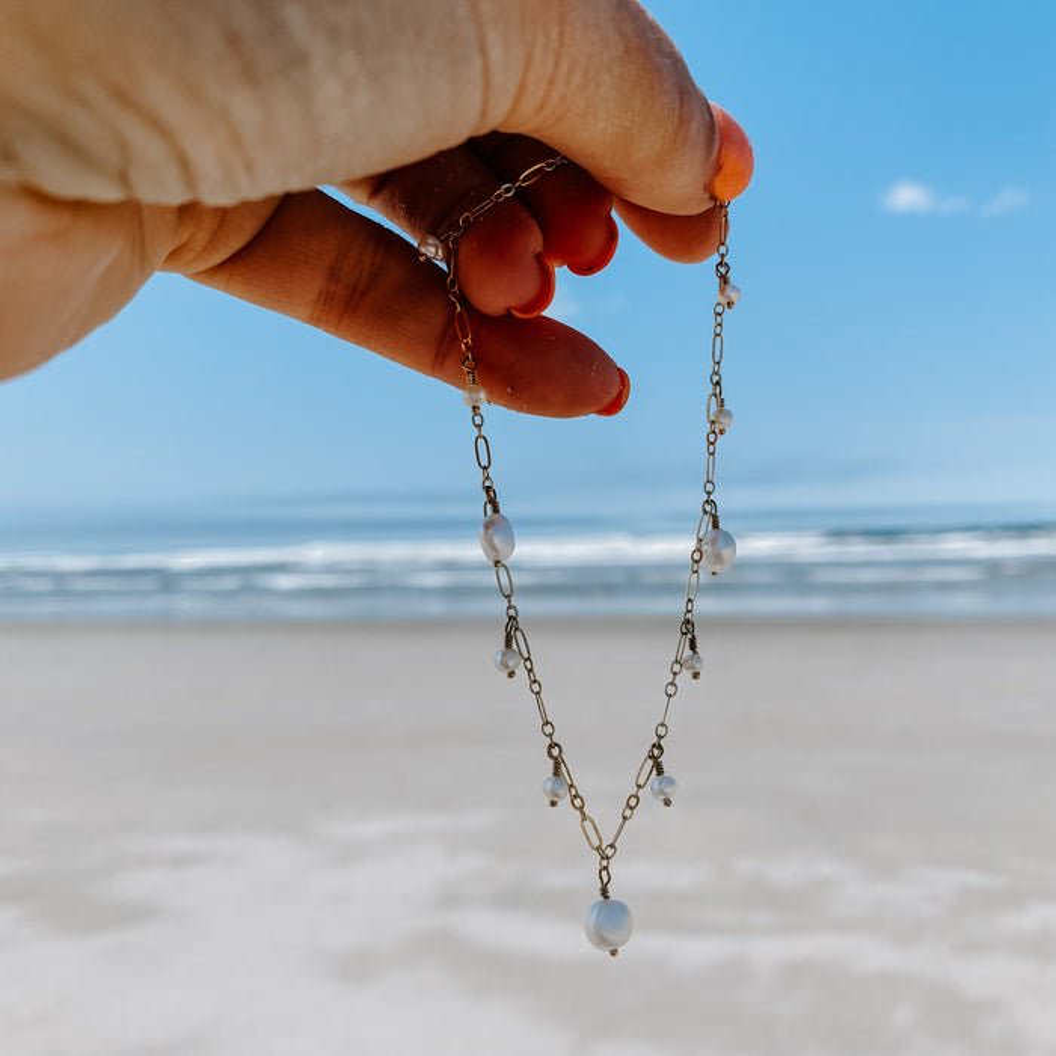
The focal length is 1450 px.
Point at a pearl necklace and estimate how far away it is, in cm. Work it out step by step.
Location: (503, 548)
Opposite edges: (557, 162), (629, 934)
Size in the image = √((629 - 557)² + (934 - 162)²) = 775 px
Real size ≈ 12.5 cm
Distance = focal length × real size / size in the image = 1450 × 12.5 / 775 = 23.4 cm
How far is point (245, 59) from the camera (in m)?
0.162
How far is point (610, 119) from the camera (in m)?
0.194
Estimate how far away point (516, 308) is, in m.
0.222
